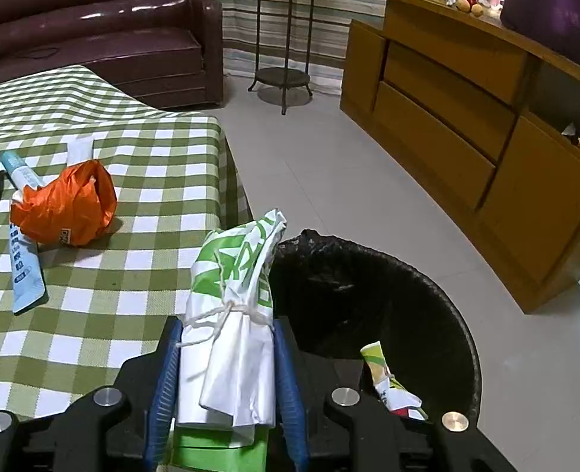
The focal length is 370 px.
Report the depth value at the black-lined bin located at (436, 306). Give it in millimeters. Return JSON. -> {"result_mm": 298}
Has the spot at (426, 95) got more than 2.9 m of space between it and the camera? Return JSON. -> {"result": false}
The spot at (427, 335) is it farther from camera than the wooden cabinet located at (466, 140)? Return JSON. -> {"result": false}
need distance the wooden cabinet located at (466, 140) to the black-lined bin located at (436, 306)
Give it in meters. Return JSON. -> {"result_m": 0.990}
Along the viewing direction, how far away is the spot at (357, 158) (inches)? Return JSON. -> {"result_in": 58.5}
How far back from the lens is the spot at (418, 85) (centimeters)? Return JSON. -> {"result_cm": 123.6}
